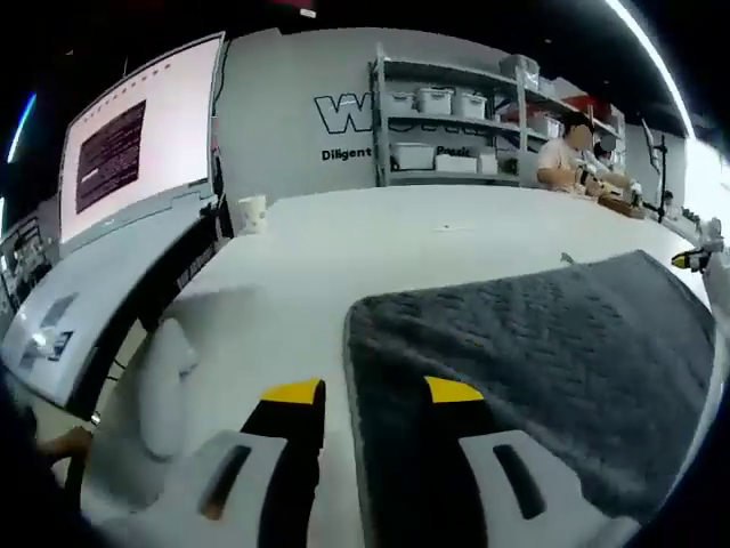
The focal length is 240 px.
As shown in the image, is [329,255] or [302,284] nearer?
[302,284]

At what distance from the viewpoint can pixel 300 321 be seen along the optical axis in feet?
0.659

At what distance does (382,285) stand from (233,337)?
156 mm

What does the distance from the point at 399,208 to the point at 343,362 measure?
0.335m

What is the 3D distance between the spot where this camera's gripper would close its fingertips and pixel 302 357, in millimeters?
59

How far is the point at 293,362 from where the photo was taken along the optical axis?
0.519 feet

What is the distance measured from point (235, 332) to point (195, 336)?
7.5 cm

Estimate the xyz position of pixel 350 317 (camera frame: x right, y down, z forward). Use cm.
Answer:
(-1.5, 3.4, 18.5)

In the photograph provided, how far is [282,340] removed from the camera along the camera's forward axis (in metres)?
0.184

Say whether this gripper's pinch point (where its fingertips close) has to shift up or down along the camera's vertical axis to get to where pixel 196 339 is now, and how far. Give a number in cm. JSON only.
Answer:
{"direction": "down", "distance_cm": 2.6}

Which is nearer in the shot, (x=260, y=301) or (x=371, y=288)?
(x=371, y=288)

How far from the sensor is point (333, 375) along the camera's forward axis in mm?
140

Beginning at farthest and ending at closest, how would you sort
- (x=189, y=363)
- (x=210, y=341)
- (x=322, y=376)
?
1. (x=210, y=341)
2. (x=189, y=363)
3. (x=322, y=376)

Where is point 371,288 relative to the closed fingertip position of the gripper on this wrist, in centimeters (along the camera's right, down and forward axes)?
(0.4, -3.8, 9.3)

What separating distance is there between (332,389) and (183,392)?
0.491ft

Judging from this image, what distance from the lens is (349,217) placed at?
0.465 m

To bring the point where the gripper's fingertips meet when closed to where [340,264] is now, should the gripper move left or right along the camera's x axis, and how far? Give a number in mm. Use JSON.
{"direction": "left", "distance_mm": 32}

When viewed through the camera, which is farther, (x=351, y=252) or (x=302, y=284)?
(x=351, y=252)

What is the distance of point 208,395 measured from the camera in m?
0.141

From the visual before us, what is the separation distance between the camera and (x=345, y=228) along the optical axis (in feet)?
1.333

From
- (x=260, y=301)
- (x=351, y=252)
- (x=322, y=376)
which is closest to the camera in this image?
(x=322, y=376)

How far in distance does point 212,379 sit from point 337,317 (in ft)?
0.403

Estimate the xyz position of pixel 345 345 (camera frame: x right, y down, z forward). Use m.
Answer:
(-0.017, 0.049, 0.162)

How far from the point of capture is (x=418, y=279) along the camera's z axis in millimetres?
208

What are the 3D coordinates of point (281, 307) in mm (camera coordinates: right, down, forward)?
(-90, 34, 232)

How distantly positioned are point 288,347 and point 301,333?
0.055 feet

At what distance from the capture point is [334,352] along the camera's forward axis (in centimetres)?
15.8
